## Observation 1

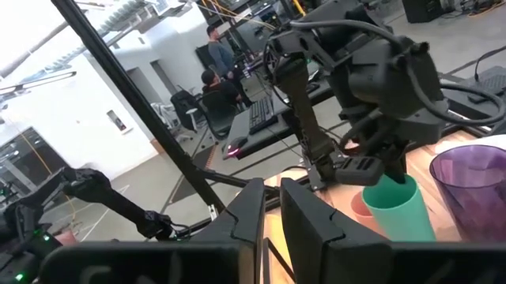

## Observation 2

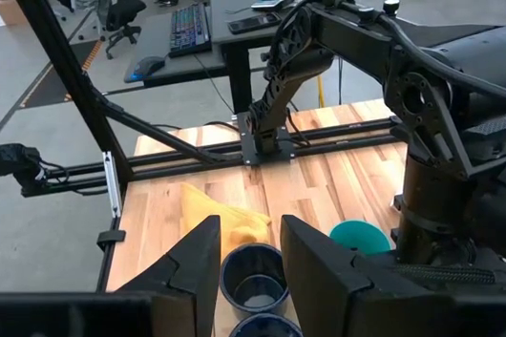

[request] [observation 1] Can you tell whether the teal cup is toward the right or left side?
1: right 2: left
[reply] 1
